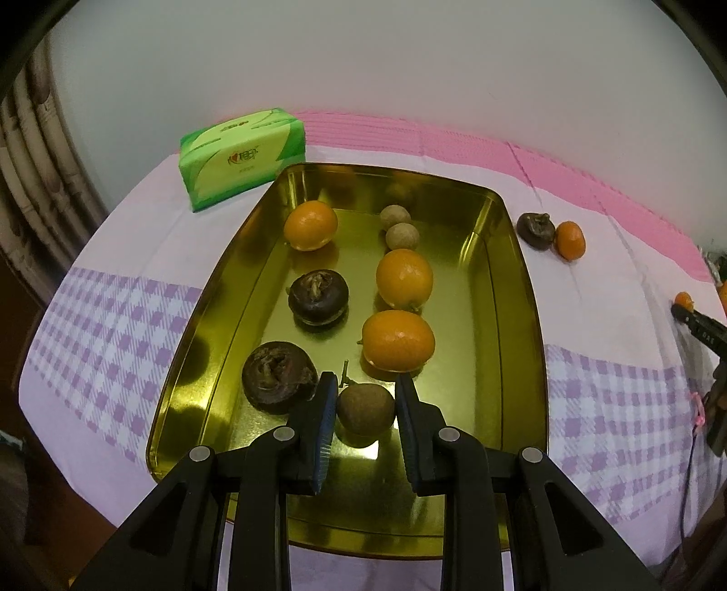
In the image, should the gold tin tray near <485, 370> move up or down to reach the small orange near <311, 224>?
up
Measured from the camera's view, what's the offset of the dark fruit near <278, 372> from the small orange near <311, 224> in left/right, up/down and forward/back?
left 6 mm; down 90 mm; back 55 mm
Horizontally in the photo, is the path from the dark fruit near <278, 372> to the gold tin tray near <485, 370> to the right or to the left?
right
